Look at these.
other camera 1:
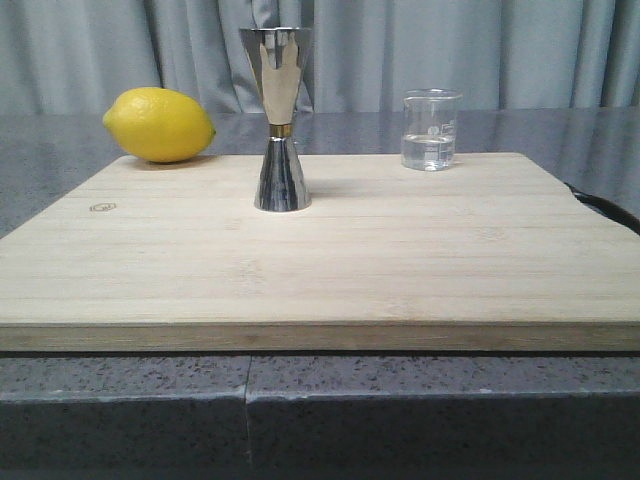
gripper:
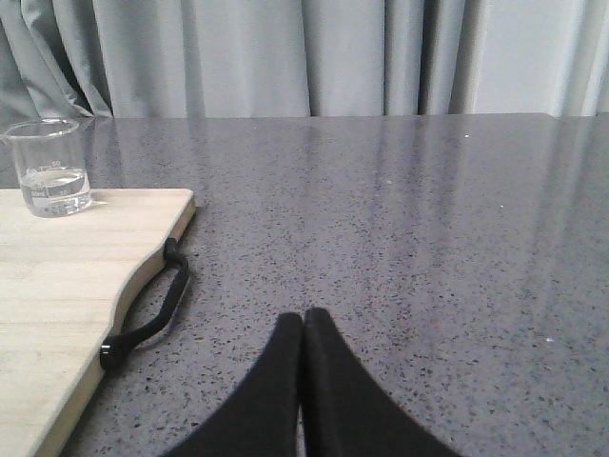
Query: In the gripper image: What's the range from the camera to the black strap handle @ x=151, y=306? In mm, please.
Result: 270
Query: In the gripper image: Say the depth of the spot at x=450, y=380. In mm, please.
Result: 216
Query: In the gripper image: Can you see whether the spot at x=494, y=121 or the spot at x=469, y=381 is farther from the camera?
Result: spot at x=494, y=121
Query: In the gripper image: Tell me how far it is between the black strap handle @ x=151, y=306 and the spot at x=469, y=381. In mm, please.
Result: 175
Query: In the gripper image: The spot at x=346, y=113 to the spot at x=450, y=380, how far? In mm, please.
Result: 541
